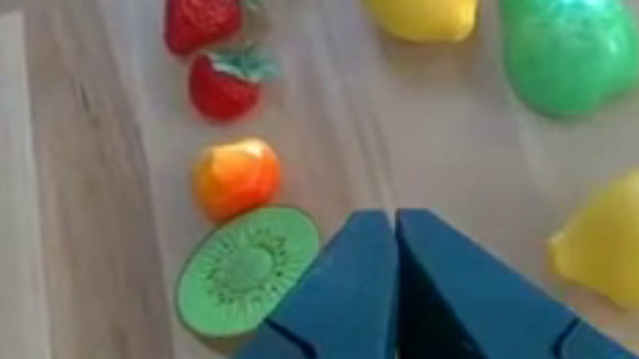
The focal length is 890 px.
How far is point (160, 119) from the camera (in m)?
0.340
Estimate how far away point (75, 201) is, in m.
0.332
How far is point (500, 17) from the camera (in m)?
0.331
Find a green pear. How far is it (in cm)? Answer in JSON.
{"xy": [571, 36], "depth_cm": 30.7}
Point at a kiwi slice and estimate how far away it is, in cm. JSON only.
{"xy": [250, 261], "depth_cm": 28.0}
